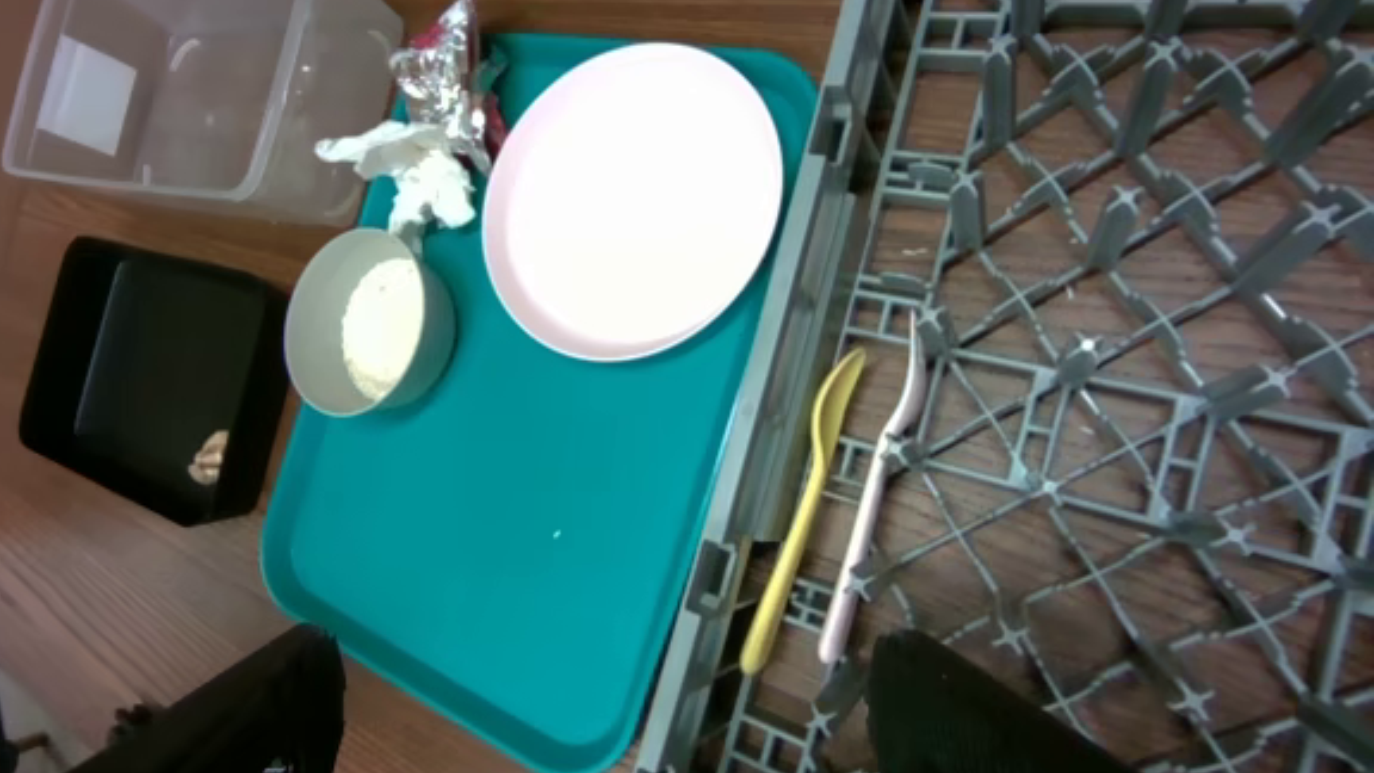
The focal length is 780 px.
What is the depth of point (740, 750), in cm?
37.2
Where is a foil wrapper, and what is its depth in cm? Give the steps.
Position in the image: (444, 75)
Endpoints: (407, 99), (501, 66)
Size in pixels = sqrt((501 - 407)^2 + (99 - 66)^2) = 100 px
Physical size: about 6.5 cm
Depth = focal length * physical size / size in pixels = 780 * 6.5 / 100 = 50.7 cm
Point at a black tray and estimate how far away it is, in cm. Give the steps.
Position in the image: (158, 366)
Endpoints: (128, 496), (192, 262)
Size in pixels = sqrt((192 - 128)^2 + (496 - 262)^2) = 243 px
Physical size: about 19.8 cm
Depth = focal length * physical size / size in pixels = 780 * 19.8 / 243 = 63.6 cm
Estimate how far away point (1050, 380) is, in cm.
33.4
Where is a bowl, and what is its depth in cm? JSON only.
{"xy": [363, 246], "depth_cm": 50.6}
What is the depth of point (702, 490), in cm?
41.4
